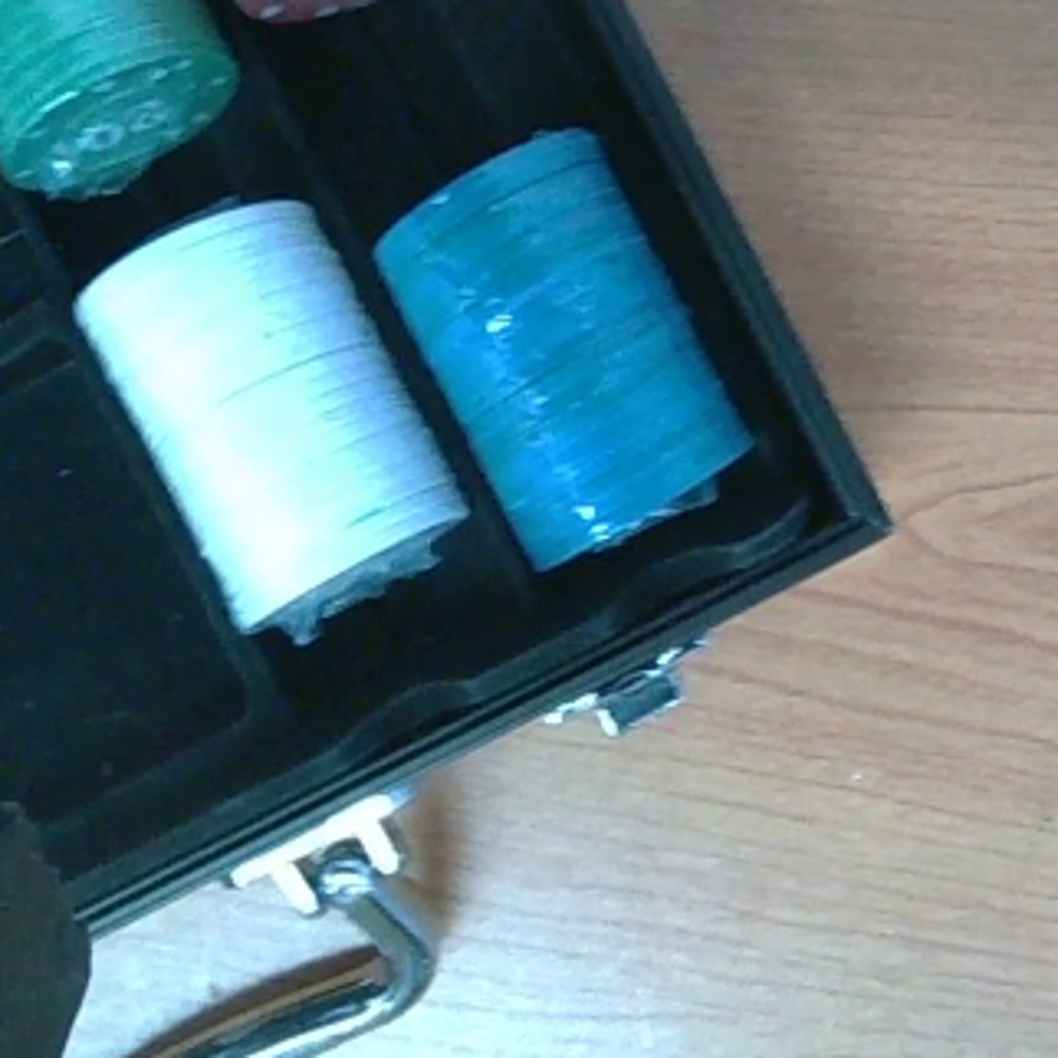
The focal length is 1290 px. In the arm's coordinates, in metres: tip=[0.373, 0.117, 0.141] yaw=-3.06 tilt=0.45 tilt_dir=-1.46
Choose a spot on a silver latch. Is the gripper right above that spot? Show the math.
Silver latch: pixel (648, 691)
Where the gripper would land: (683, 643)
Offset right in the image ~ -0.006 m
Offset up in the image ~ -0.009 m
Image right, in the arm's axes = (cos(yaw), sin(yaw)) = (cos(-3.06), sin(-3.06)) = (-0.997, -0.082)
Image up, in the arm's axes = (-sin(yaw), cos(yaw)) = (0.082, -0.997)
Move = offset right * image right + offset up * image up = -0.006 * (-0.997, -0.082) + (-0.009) * (0.082, -0.997) = (0.005, 0.009) m
Target = tip + move = (0.373, 0.117) + (0.005, 0.009) = (0.378, 0.126) m
Length of the move = sqrt(0.005**2 + 0.009**2) = 0.010 m
Lined up (within 0.02 m)? 0.010 < 0.02, so yes
